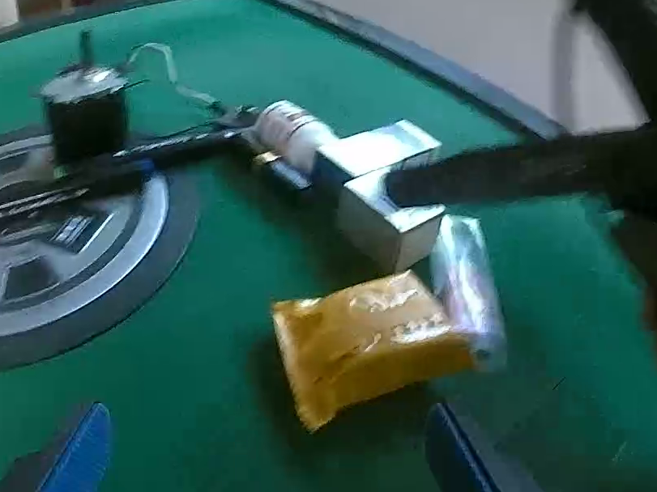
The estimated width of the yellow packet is 0.049 m.
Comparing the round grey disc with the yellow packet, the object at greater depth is the round grey disc.
